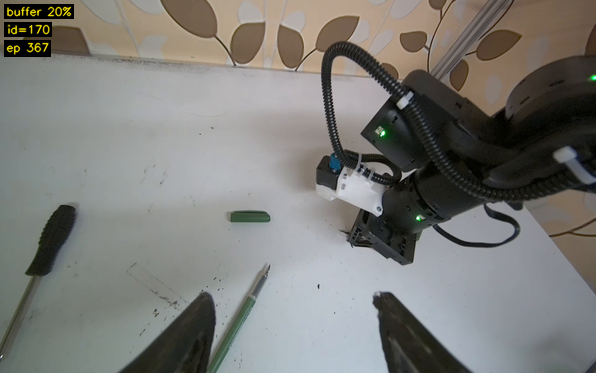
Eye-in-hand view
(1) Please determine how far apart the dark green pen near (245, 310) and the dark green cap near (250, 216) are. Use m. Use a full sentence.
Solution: The estimated distance from the dark green cap near (250, 216) to the dark green pen near (245, 310) is 0.113 m.
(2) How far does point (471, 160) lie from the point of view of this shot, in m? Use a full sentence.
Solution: From the lens, point (471, 160) is about 0.168 m away.
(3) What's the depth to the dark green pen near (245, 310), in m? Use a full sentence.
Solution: The photo places the dark green pen near (245, 310) at a depth of 0.252 m.
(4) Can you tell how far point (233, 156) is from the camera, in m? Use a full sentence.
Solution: Point (233, 156) is at a depth of 0.363 m.
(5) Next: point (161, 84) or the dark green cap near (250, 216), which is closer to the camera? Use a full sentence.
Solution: Between point (161, 84) and the dark green cap near (250, 216), the one that comes first in depth is the dark green cap near (250, 216).
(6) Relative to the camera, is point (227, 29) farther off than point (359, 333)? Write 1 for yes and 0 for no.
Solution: 1
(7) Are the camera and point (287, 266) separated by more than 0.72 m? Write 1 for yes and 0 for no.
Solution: 0
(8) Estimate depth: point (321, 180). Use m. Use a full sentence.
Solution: The range from the camera to point (321, 180) is 0.270 m.
